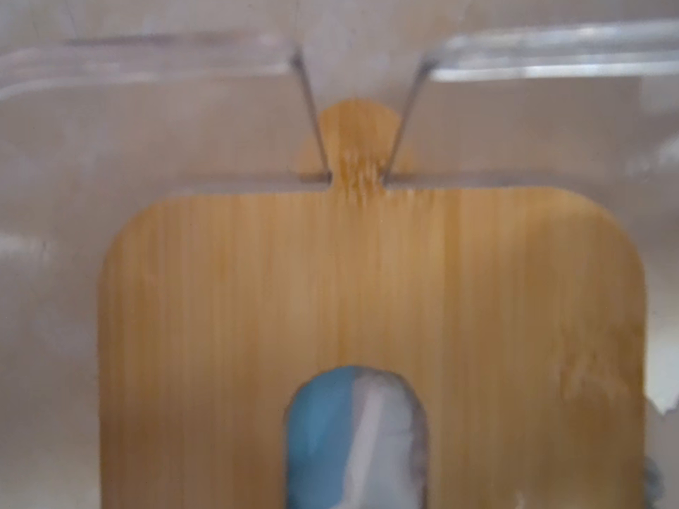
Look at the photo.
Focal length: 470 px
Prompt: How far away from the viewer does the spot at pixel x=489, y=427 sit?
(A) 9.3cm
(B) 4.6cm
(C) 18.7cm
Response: (A)

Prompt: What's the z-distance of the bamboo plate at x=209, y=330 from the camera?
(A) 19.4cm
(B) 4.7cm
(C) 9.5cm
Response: (C)

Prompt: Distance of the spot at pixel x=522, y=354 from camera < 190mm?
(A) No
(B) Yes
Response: (B)

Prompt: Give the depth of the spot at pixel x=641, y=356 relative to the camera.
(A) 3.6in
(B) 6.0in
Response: (A)

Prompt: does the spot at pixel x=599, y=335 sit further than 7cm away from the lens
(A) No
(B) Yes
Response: (B)

